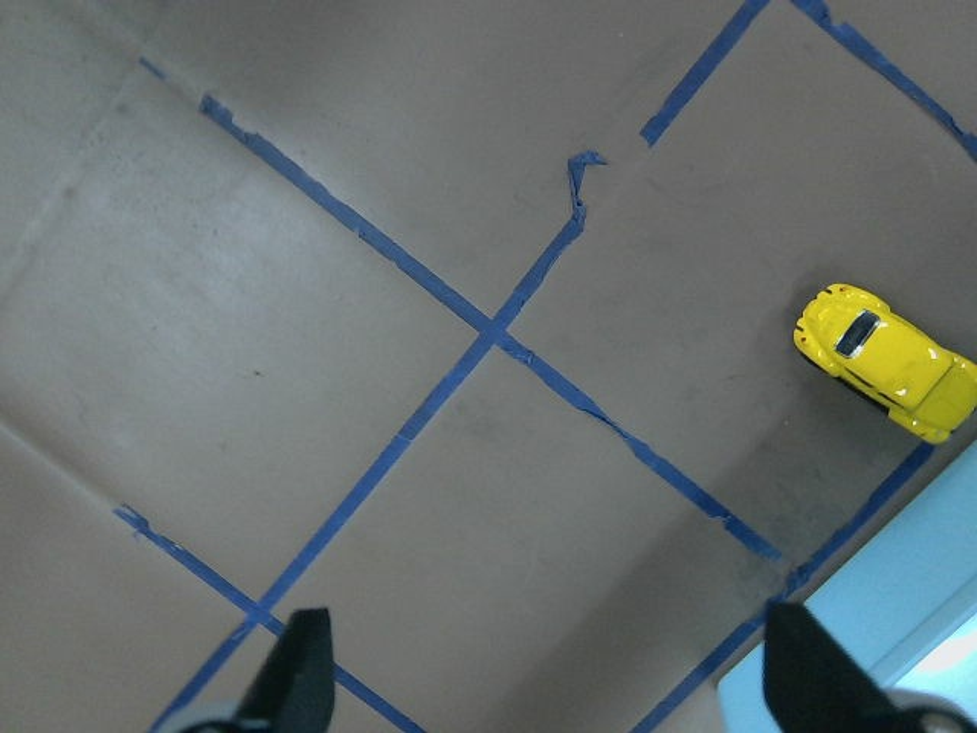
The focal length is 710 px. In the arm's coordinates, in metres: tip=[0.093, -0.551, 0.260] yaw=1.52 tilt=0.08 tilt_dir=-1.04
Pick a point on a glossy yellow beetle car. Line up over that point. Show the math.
Glossy yellow beetle car: pixel (846, 332)
Spot straight below the gripper: (541, 405)
Gap right in the picture ≈ 0.160 m
Gap up in the picture ≈ 0.044 m
Picture right, in the arm's axes = (cos(yaw), sin(yaw)) = (cos(1.52), sin(1.52)) = (0.051, 0.999)
Picture up, in the arm's axes = (-sin(yaw), cos(yaw)) = (-0.999, 0.051)
Move = gap right · picture right + gap up · picture up = 0.160 · (0.051, 0.999) + 0.044 · (-0.999, 0.051) = (-0.036, 0.162) m
Goal = tip + move = (0.093, -0.551) + (-0.036, 0.162) = (0.057, -0.389) m
Distance to move = √((-0.036)² + 0.162²) = 0.166 m
Lined up already (within 0.02 m)? 0.166 ≥ 0.02, so no
